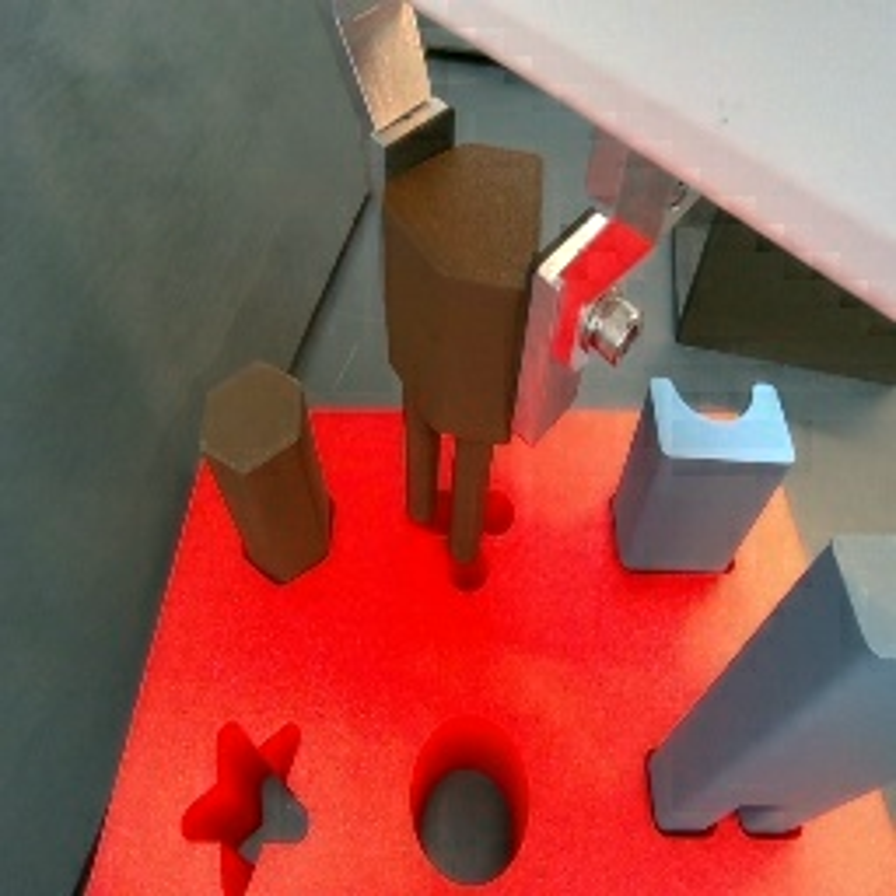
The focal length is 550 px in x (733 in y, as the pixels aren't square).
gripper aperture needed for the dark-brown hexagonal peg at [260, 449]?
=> roughly 2.9 cm
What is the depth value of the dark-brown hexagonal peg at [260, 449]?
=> That's 15.9 cm.
